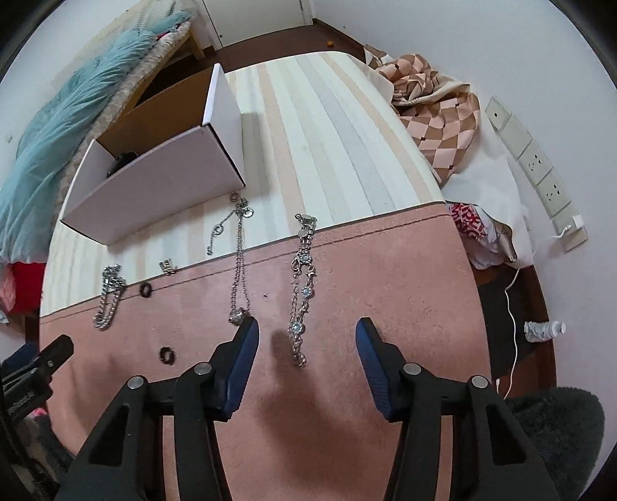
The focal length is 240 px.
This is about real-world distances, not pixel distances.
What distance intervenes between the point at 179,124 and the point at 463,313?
31.8cm

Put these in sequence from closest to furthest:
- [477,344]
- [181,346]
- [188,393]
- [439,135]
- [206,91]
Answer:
[188,393] < [477,344] < [181,346] < [206,91] < [439,135]

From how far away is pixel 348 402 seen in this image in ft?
0.40

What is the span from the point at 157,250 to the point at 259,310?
11.2 cm

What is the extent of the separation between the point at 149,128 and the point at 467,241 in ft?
2.08

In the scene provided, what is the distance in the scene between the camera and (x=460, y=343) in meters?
0.12

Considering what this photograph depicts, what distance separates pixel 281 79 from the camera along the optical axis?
0.791 ft

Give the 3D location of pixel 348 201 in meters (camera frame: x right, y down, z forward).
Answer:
(0.030, -0.043, 0.165)

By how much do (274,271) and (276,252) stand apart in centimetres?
1.4

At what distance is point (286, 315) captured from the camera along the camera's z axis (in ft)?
0.48

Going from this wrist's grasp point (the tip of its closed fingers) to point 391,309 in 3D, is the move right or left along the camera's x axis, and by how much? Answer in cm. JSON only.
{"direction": "right", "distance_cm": 5.1}

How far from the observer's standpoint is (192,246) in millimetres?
173

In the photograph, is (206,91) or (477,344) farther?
(206,91)

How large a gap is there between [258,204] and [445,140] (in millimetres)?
537

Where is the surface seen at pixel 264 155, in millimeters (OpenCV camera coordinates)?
(-37, -94, 193)

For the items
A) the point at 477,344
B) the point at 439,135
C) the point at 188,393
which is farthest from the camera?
the point at 439,135

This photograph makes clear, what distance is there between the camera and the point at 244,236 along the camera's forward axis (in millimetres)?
169

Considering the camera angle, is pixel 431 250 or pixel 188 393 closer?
pixel 188 393

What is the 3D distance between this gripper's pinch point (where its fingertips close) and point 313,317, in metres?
0.01

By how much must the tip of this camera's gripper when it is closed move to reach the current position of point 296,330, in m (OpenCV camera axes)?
(-0.007, 0.005, 0.012)

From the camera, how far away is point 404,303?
13.7 centimetres

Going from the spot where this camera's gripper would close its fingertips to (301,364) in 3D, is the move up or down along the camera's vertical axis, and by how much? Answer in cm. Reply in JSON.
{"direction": "down", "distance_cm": 2.5}

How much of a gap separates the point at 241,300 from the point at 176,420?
0.347 feet

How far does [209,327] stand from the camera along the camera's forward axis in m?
0.15

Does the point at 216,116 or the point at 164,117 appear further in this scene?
the point at 164,117

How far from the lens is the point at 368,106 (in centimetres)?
20.1

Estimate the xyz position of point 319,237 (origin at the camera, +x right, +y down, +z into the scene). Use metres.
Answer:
(0.008, -0.017, 0.160)
